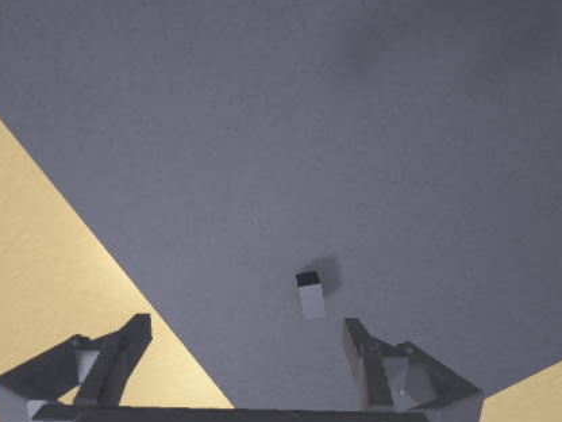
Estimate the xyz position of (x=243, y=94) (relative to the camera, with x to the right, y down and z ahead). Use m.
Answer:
(-0.035, -0.109, 0.295)

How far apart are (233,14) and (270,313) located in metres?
0.30

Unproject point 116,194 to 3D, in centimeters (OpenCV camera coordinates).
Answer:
(-16.5, -1.7, 31.0)

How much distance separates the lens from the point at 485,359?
37.7 centimetres

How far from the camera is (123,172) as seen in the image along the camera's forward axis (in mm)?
305

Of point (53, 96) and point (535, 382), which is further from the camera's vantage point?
point (535, 382)

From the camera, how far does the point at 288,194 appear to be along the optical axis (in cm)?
31.9

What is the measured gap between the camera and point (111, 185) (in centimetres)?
30.8

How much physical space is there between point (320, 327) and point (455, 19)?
0.33 metres

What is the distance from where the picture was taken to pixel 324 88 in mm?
298

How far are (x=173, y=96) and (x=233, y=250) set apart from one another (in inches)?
6.34

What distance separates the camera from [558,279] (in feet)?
1.17

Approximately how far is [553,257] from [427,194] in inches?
6.35

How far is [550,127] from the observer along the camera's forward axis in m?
0.32

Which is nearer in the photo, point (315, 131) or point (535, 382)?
point (315, 131)

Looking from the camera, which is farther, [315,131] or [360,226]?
[360,226]

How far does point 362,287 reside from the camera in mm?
347
